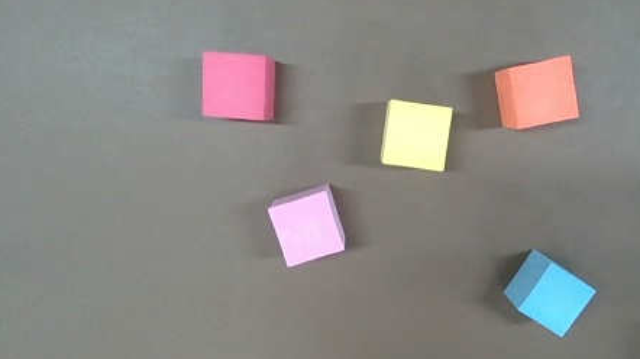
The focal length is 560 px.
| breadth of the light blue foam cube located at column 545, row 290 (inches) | 3 |
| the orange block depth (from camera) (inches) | 21 |
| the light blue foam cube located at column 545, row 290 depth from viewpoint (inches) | 23 |
